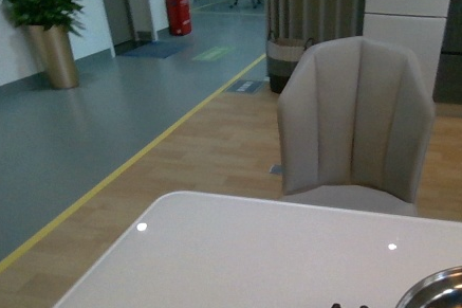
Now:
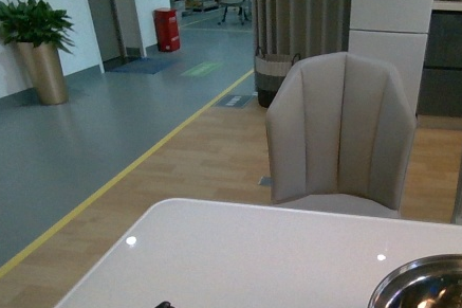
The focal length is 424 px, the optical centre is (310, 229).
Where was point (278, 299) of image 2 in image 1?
[288, 303]
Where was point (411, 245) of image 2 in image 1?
[431, 245]
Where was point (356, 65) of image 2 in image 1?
[373, 50]
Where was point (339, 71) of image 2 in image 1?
[355, 57]
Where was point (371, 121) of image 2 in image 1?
[387, 109]
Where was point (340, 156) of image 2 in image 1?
[355, 145]
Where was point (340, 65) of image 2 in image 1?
[356, 50]
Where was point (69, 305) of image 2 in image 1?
[67, 306]
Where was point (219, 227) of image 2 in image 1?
[227, 222]
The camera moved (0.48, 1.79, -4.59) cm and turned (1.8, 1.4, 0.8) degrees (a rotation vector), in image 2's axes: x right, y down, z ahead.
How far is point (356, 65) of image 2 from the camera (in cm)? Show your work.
Match in image 1: (373, 50)
Lens distortion: small
With the camera's turn undone = (373, 50) rotated by (-1.8, -1.4, -0.8) degrees = (359, 65)
Shift in x = 359 - 356 = 3 px, too small to triangulate
Depth ~ 139.1 cm
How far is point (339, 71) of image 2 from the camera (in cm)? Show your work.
Match in image 1: (355, 57)
Lens distortion: small
With the camera's turn undone = (355, 57) rotated by (-1.8, -1.4, -0.8) degrees = (342, 72)
Shift in x = 342 - 339 = 3 px, too small to triangulate
Depth ~ 140.5 cm
